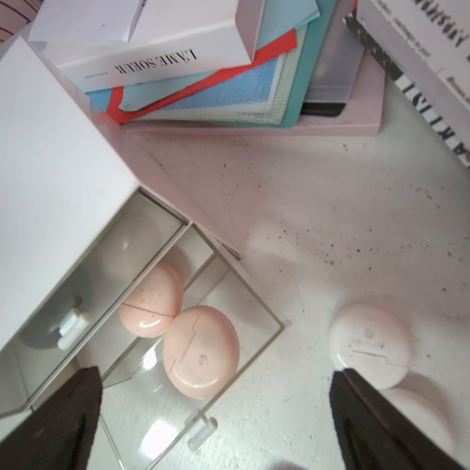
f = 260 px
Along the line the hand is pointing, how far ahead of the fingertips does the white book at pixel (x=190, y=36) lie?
About 20.9 cm.
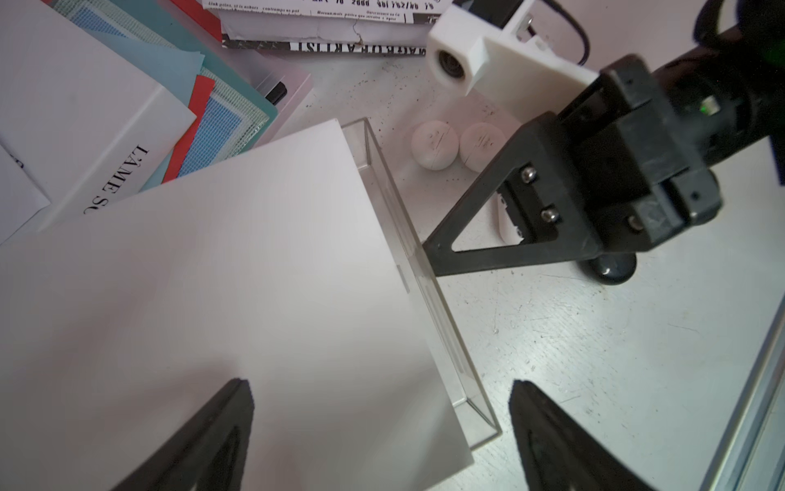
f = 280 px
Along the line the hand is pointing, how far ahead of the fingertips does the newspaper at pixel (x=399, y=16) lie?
About 27.4 cm.
